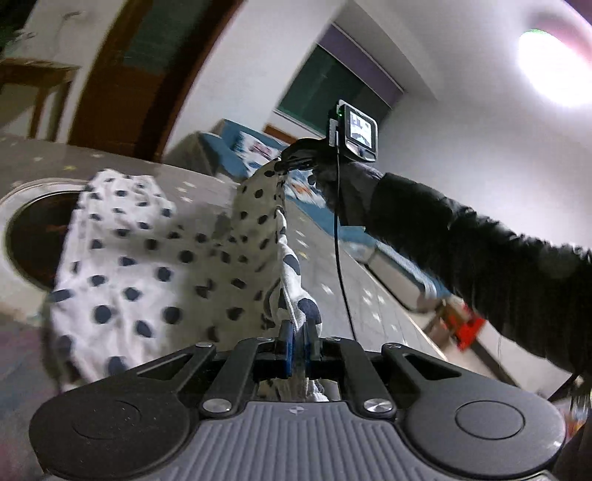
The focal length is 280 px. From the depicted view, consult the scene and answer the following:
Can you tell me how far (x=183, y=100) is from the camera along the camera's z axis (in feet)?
5.82

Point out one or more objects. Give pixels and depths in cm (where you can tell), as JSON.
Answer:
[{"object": "grey star-printed cover", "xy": [207, 181], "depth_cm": 63.7}, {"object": "black sleeve", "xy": [481, 266]}, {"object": "small lit screen", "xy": [361, 133], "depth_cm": 38.2}]

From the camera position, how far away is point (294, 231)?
0.65 meters

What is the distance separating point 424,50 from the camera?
7.410 ft

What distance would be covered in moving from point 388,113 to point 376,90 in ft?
1.59

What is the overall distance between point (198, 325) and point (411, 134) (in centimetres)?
391.1

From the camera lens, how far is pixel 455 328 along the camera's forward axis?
210.9cm

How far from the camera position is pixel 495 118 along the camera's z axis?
2.39 metres

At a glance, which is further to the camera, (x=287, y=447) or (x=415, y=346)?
(x=415, y=346)

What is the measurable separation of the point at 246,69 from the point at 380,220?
220.8 centimetres

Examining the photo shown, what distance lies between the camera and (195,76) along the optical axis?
1.68 m

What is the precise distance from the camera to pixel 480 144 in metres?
2.58

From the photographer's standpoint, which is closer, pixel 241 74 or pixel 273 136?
pixel 241 74

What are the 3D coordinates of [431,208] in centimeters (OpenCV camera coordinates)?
(16.7, -6.5, 31.0)

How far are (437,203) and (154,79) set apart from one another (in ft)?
7.92

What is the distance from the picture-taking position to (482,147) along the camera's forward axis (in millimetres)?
2548

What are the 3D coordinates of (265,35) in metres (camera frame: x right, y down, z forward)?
(-0.269, -1.860, 1.697)

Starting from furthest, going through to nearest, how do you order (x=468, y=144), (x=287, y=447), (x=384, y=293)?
1. (x=468, y=144)
2. (x=384, y=293)
3. (x=287, y=447)
